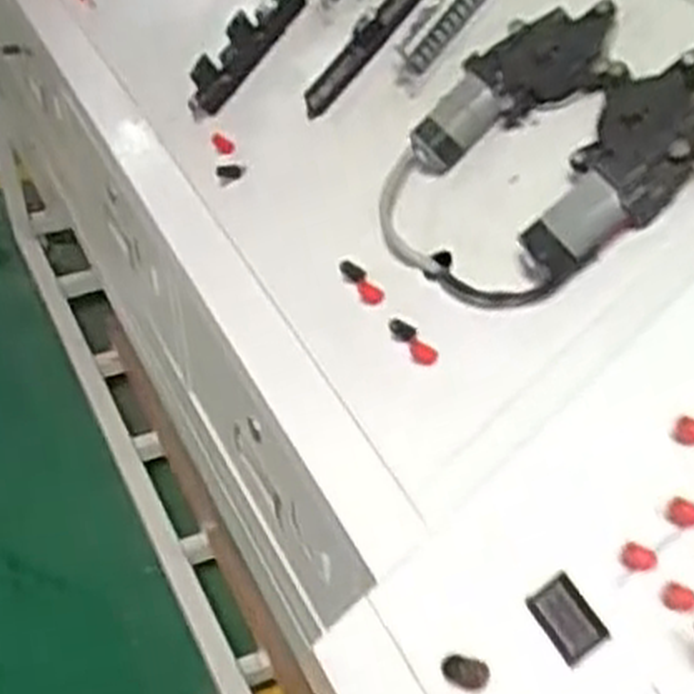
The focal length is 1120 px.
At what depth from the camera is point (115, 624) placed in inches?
77.69

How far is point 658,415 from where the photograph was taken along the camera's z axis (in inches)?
24.08

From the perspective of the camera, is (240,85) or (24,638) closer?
(240,85)

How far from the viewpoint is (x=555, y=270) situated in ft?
2.416

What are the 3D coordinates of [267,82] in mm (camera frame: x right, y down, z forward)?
(-73, -237, 1026)

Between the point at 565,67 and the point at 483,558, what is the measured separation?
0.361 metres

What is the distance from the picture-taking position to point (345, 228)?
92.4cm

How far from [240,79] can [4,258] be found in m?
1.592

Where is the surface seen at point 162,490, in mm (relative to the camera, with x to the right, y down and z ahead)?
(-349, 270, 2087)

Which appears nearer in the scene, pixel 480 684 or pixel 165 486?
pixel 480 684

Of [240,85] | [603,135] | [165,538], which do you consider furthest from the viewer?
[165,538]

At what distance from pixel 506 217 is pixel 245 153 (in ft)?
1.047

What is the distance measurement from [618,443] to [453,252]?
0.760 feet

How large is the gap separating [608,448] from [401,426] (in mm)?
203

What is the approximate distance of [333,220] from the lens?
948 millimetres

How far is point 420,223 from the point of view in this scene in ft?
2.728

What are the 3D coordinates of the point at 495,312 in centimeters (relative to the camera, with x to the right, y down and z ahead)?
(10.1, -2.3, 77.3)

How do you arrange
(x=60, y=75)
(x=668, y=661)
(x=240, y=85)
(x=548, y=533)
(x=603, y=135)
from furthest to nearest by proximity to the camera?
(x=60, y=75) → (x=240, y=85) → (x=603, y=135) → (x=548, y=533) → (x=668, y=661)

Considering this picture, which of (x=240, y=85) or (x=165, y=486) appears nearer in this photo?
(x=240, y=85)

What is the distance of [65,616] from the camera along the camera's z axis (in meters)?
1.985

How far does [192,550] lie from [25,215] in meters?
1.123

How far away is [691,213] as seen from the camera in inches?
27.89

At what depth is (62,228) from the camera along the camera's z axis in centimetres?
251.3
